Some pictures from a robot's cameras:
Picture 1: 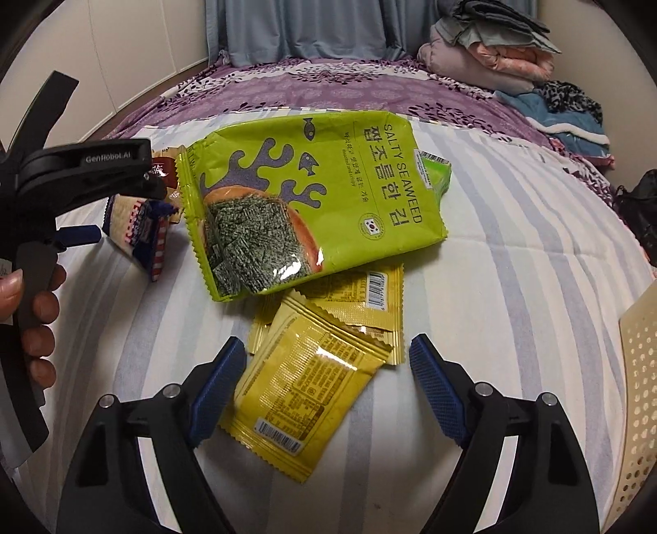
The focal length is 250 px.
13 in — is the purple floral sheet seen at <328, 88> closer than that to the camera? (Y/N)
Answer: N
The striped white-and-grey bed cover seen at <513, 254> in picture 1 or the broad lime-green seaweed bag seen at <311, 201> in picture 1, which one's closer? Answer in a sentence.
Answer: The broad lime-green seaweed bag is nearer the lens.
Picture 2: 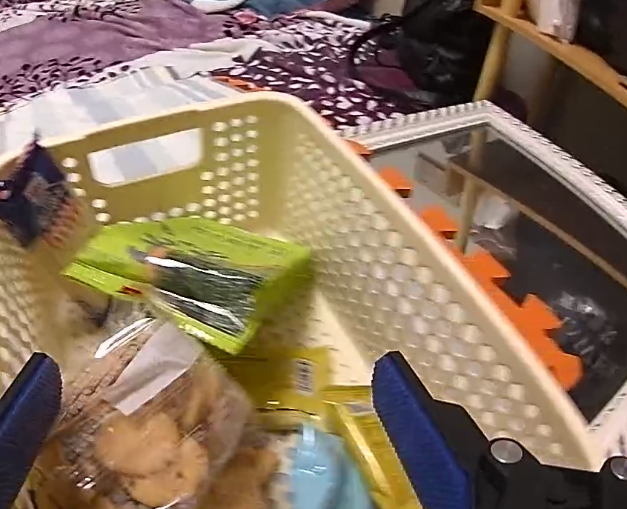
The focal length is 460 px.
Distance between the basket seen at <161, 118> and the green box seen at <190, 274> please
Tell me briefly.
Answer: Around 4.8 in, point to point.
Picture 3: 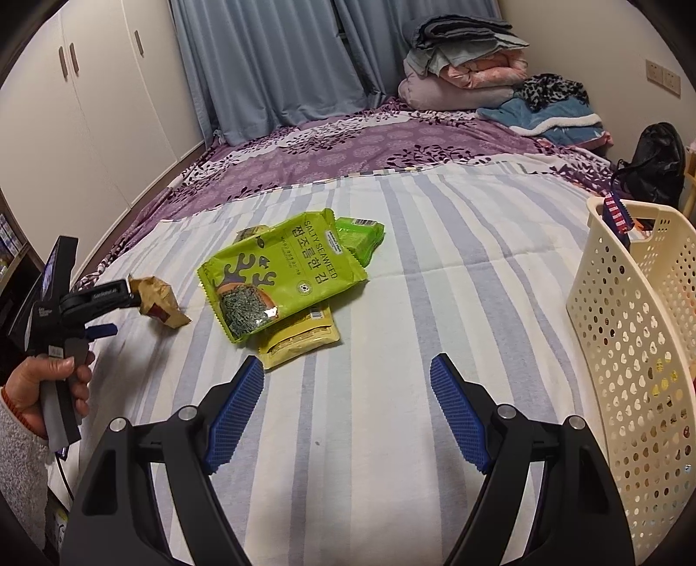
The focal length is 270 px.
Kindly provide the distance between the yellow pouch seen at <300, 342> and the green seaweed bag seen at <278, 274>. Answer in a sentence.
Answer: It comes to 2.5 in.
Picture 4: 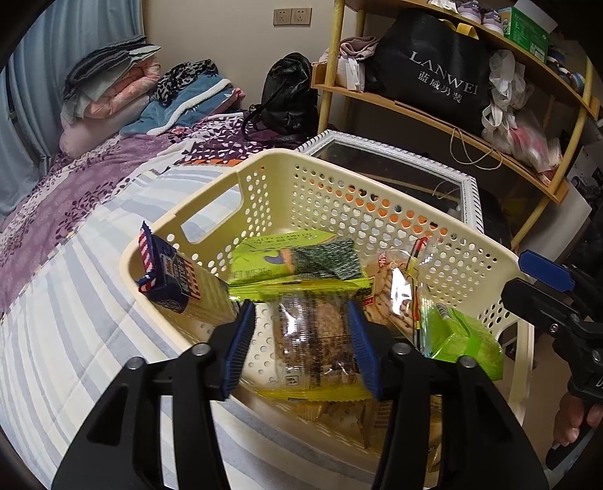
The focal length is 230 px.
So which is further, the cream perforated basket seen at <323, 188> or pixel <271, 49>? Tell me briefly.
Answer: Pixel <271, 49>, I'd say.
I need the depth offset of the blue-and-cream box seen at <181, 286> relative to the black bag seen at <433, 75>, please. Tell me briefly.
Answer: Close to -9.3 in.
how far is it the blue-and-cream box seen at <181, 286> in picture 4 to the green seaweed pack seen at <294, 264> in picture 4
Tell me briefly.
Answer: Straight line: 3.0 in.
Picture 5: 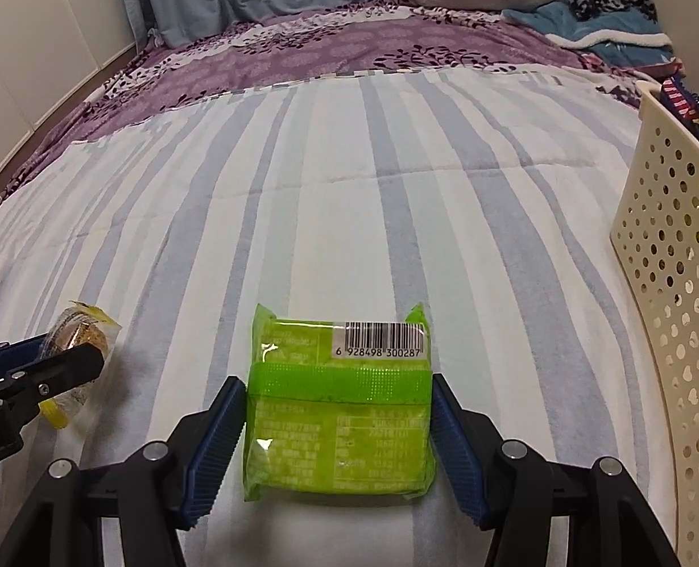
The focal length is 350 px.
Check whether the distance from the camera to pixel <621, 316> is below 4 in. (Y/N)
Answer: N
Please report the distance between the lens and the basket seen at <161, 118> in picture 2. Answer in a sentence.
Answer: Its depth is about 9.8 in.
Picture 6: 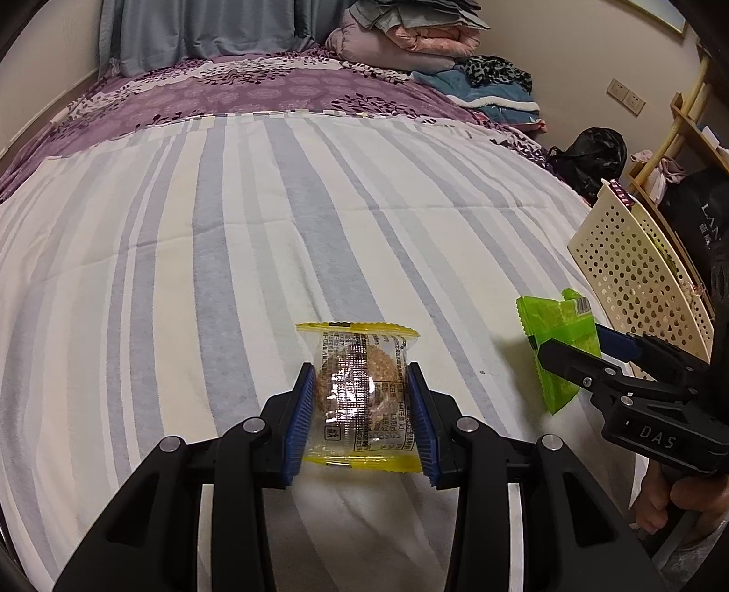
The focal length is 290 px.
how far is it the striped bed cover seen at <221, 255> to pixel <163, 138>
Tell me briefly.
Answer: Roughly 11.9 in in a straight line.
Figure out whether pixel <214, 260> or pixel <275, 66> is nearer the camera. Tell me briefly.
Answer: Pixel <214, 260>.
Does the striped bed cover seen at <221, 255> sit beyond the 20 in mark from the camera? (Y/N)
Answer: N
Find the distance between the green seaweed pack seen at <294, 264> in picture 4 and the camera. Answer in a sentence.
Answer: It's roughly 5.2 in from the lens.
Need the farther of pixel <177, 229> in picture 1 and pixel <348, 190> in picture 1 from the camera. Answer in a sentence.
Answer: It's pixel <177, 229> in picture 1.
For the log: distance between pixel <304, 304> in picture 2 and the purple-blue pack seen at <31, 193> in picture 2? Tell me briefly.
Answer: 7.0 in
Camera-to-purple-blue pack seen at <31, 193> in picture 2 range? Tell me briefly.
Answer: Estimated at 7.8 in.
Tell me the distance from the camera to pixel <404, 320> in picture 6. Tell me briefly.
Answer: Depth: 7.3 in.
